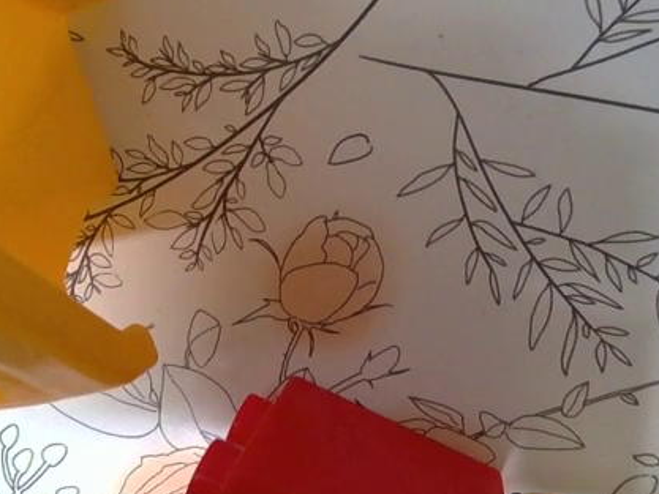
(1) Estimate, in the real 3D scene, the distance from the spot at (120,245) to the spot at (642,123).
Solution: Around 8.3 centimeters.
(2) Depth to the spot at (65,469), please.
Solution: Around 11.5 centimeters.
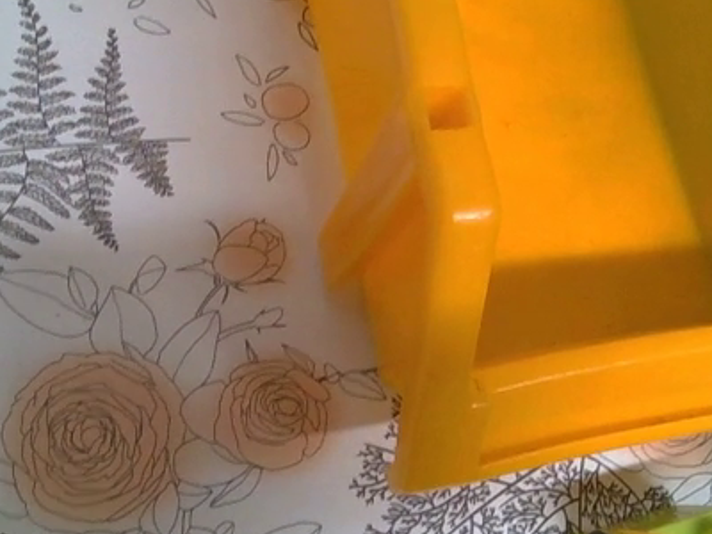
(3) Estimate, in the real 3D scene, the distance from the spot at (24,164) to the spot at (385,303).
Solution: Around 9.5 centimeters.
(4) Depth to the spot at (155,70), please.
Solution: Around 18.2 centimeters.
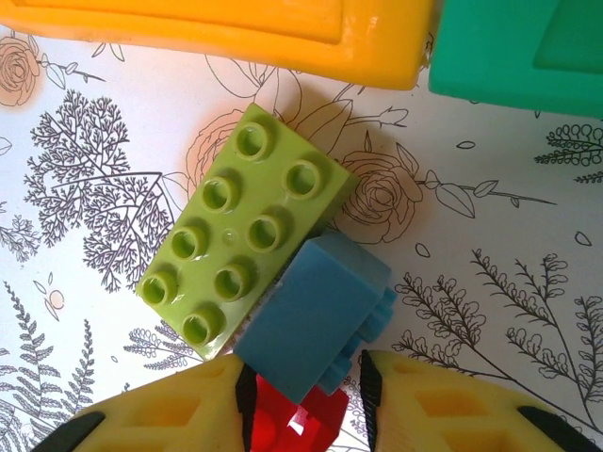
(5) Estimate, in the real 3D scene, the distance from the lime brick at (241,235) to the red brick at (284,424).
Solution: Around 5.0 centimeters.
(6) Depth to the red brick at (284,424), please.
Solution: Around 9.4 centimeters.
